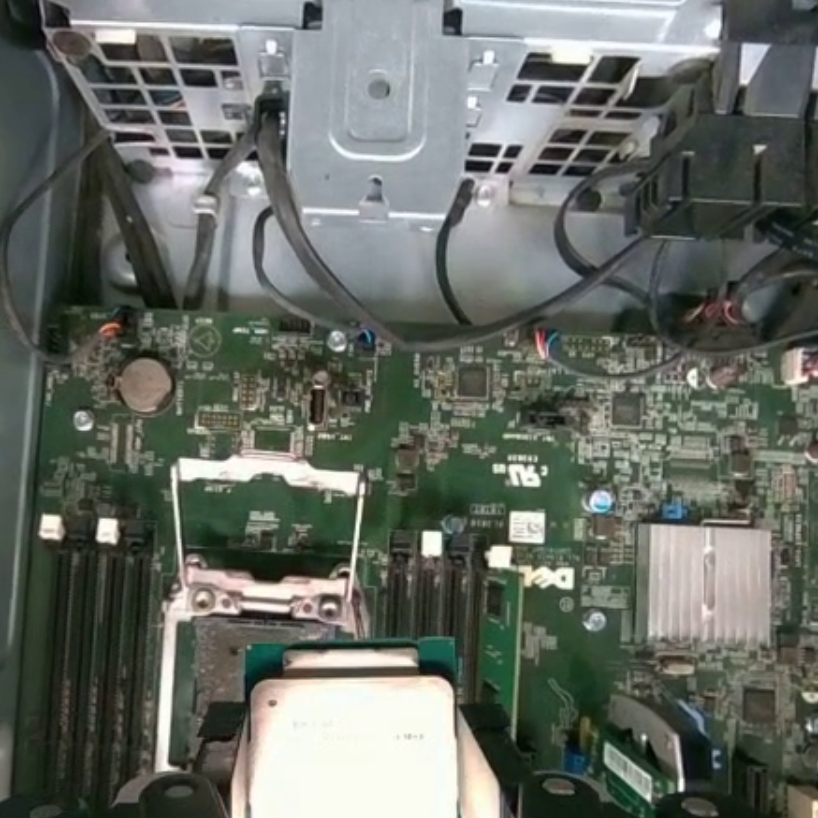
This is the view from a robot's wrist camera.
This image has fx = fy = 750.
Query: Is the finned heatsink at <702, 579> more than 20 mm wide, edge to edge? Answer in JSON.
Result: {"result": true}
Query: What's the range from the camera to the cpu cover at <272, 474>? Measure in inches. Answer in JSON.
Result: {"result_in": 11.0}
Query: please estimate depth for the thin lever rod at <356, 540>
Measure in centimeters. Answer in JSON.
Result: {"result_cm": 27.3}
